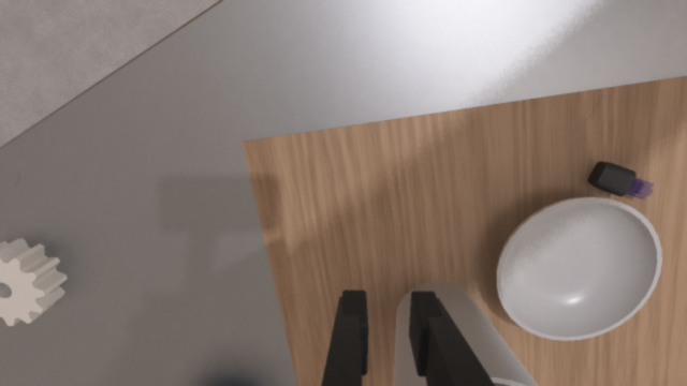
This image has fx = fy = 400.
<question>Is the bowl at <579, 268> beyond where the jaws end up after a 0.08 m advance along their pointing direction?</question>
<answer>yes</answer>
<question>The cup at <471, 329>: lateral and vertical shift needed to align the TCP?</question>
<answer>Just 0.060 m right and 0.081 m down.</answer>
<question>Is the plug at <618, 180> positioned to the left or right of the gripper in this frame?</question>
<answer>My answer: right.</answer>
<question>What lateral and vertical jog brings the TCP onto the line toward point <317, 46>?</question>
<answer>Go 0.032 m left and 0.077 m up.</answer>
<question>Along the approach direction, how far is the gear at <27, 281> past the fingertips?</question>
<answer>The gear at <27, 281> is 0.158 m ahead.</answer>
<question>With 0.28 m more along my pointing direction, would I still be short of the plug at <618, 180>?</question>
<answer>no</answer>
